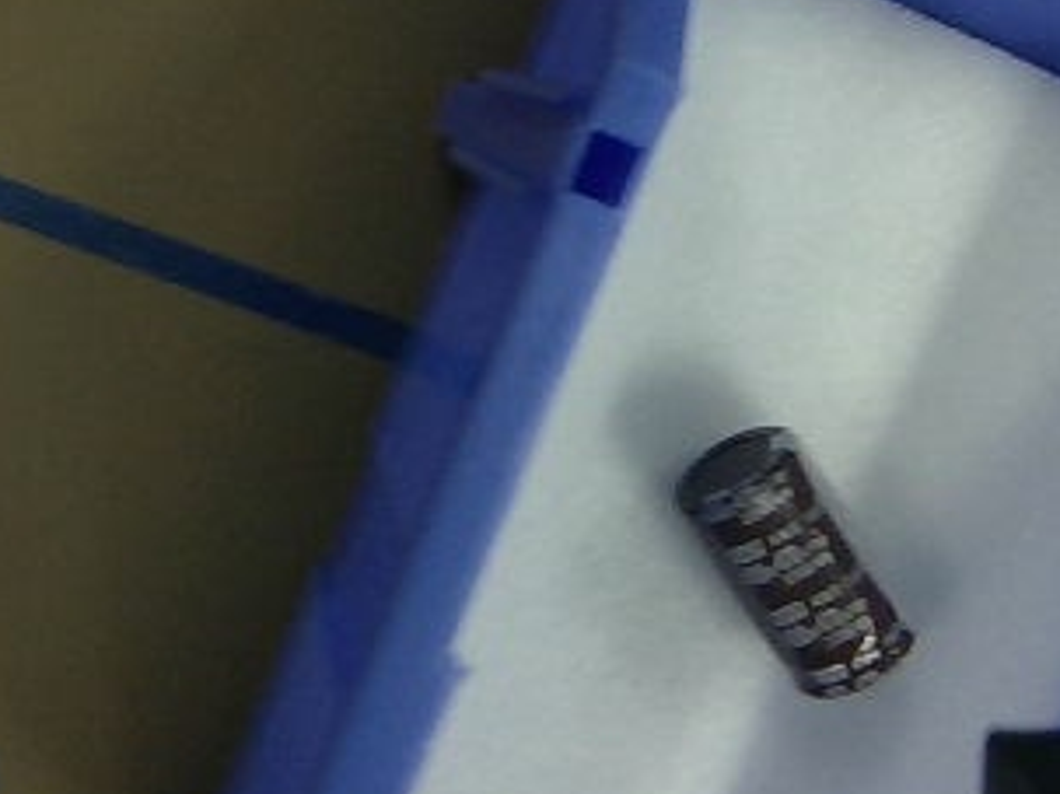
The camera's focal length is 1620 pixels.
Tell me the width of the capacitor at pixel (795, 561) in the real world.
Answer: Just about 29 mm.
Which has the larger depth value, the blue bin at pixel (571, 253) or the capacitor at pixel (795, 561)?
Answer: The capacitor is farther.
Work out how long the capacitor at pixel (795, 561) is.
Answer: 66 mm or so.
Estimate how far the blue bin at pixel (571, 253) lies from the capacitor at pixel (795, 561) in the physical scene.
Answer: Looks like 152 mm.
